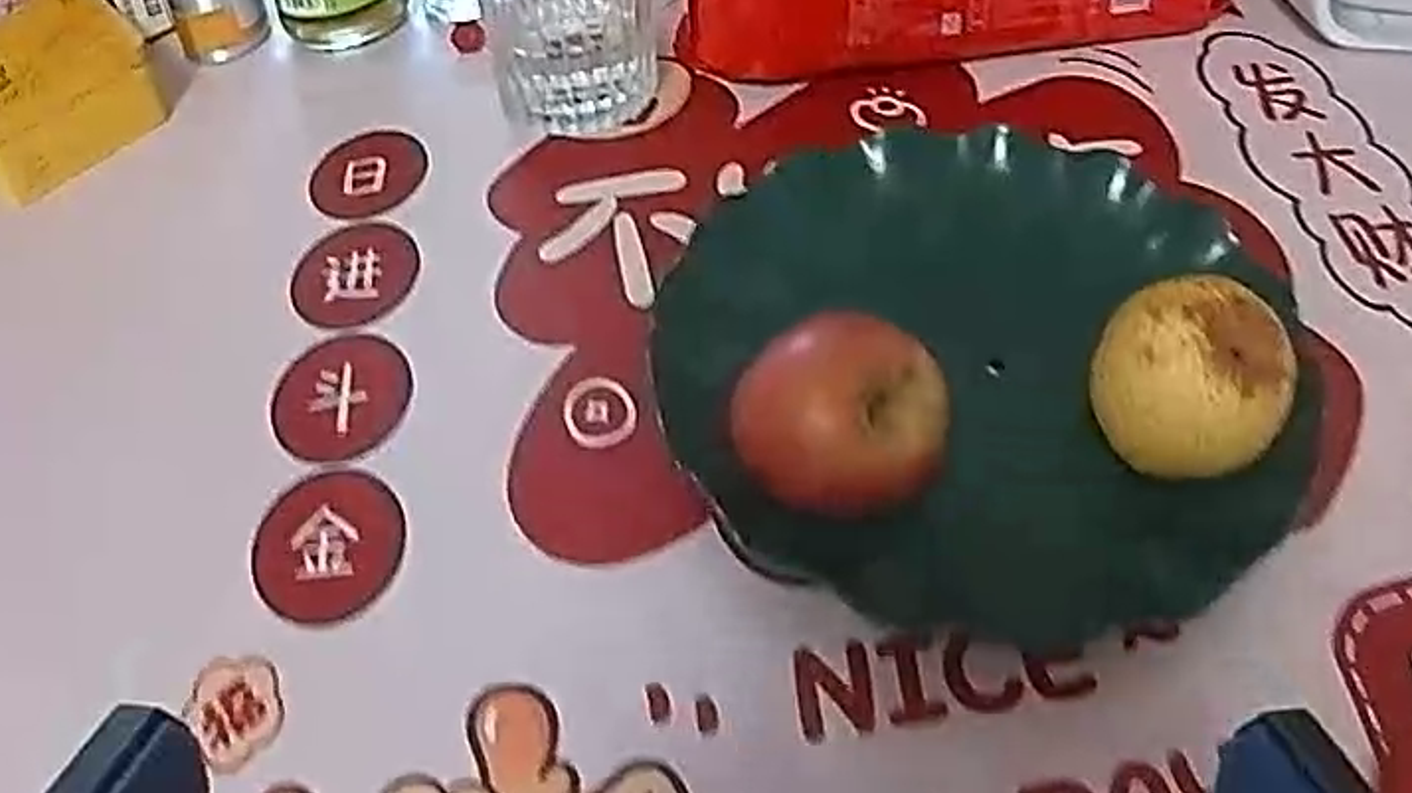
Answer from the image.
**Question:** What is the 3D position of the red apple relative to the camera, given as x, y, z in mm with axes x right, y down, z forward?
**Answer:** (40, 10, 356)

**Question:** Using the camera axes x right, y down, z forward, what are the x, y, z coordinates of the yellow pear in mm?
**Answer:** (155, -2, 358)

